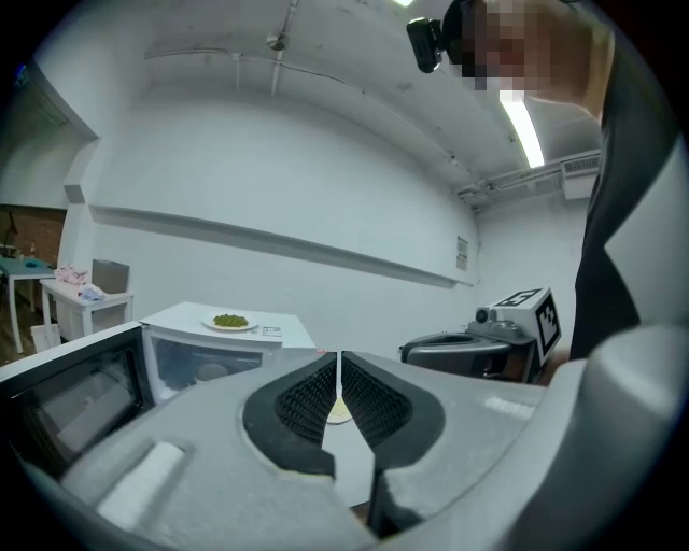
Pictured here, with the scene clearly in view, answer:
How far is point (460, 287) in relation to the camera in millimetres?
2555

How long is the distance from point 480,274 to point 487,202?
1455 mm

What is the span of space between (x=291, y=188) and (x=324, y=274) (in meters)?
0.874

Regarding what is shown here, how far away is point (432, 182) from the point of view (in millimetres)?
2139

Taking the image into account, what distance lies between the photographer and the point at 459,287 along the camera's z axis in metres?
2.546

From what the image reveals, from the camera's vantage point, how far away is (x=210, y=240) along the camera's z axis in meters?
1.186

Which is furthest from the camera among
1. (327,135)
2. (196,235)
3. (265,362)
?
(327,135)

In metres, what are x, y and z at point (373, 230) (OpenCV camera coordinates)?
(0.329, -0.454, 1.672)

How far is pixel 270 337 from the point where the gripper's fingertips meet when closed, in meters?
0.335

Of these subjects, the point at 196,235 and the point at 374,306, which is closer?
the point at 196,235

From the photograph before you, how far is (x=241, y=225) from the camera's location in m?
1.175

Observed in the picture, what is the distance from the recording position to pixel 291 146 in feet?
4.292

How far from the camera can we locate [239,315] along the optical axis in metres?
0.473

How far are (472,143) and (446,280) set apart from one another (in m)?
2.157

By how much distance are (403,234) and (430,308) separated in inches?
49.40

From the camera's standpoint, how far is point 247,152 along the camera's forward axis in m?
1.148

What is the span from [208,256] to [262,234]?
0.524 metres

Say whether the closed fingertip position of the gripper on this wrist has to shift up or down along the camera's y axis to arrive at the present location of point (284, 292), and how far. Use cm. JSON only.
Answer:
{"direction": "down", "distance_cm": 12.0}

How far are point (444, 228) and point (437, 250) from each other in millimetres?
414

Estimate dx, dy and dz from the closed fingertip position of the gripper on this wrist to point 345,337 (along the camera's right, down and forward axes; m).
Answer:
(0.026, 0.648, 1.603)

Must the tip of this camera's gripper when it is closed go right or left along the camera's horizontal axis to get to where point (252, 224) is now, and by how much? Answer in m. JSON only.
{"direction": "left", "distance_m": 0.741}

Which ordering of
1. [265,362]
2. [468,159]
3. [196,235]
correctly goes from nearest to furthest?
[265,362], [196,235], [468,159]

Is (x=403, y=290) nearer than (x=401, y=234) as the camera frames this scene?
No

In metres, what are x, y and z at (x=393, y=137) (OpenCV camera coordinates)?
(0.684, -1.816, 1.732)

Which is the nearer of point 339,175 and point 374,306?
point 339,175

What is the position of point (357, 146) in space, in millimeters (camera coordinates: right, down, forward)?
(187, -1477, 1606)

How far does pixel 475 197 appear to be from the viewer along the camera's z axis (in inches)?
93.83
